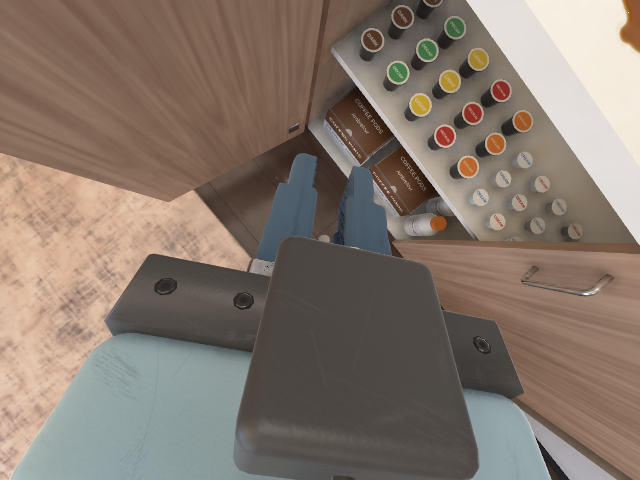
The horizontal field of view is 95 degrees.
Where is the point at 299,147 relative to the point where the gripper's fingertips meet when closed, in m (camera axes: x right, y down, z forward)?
(-0.082, -0.319, 0.951)

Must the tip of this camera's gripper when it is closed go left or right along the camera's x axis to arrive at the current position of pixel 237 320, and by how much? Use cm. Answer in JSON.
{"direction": "left", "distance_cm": 2.3}

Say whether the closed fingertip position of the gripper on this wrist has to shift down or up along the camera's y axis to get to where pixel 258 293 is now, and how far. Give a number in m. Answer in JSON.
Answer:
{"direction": "down", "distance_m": 0.043}

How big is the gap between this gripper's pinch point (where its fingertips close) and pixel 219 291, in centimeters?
10.0

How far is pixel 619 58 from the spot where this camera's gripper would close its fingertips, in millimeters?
253

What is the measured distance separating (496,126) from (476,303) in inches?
16.78

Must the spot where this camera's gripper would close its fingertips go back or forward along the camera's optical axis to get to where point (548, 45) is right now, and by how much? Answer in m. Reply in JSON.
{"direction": "forward", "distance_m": 0.063}

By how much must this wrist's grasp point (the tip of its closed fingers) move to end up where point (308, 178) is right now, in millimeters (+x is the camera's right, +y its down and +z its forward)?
(-10, 3, -26)

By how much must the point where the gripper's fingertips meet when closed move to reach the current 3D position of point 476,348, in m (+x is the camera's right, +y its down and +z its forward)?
(0.035, 0.057, -0.081)

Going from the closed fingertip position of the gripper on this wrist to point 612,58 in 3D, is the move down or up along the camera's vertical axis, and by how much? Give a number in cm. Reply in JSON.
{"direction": "up", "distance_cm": 10.6}

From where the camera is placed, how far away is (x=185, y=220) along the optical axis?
1.056 meters

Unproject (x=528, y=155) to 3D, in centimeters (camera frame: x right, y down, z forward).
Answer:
(44.1, -17.9, 61.9)

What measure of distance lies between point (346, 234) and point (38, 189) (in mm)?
1332

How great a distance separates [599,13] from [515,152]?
477 millimetres

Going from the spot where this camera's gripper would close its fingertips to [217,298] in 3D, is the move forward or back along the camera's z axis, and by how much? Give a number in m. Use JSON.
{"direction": "back", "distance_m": 0.088}

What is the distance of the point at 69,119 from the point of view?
15.63 inches

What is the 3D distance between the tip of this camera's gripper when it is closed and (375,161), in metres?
0.889

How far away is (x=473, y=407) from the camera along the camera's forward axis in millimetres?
62

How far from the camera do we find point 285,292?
47mm

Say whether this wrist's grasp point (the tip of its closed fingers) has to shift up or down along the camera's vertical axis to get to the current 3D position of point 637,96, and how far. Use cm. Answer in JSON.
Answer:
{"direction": "up", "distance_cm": 7.9}
